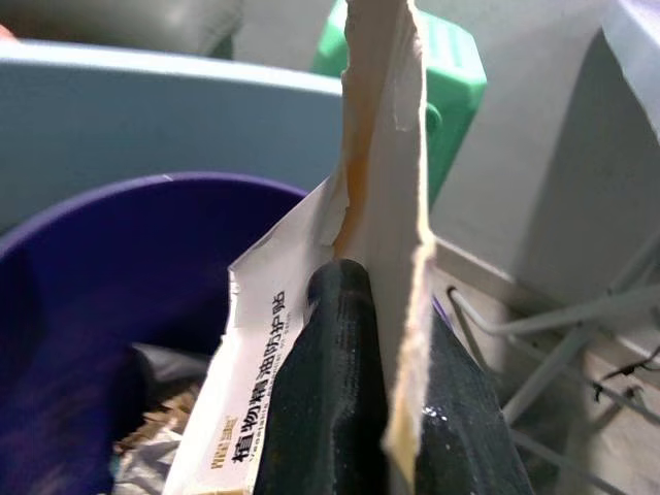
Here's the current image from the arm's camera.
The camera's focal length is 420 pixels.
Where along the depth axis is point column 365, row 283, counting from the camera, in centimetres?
The camera is 8.3 cm from point column 365, row 283.
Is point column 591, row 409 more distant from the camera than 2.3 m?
No.
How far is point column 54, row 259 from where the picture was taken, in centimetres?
Depth: 25.1 cm.
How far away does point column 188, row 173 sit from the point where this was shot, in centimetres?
Point column 188, row 173 sits about 30.7 cm away.
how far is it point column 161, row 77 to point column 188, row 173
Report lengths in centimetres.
I get 6.9 cm.
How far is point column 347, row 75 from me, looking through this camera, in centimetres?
It's 12.3 cm away.
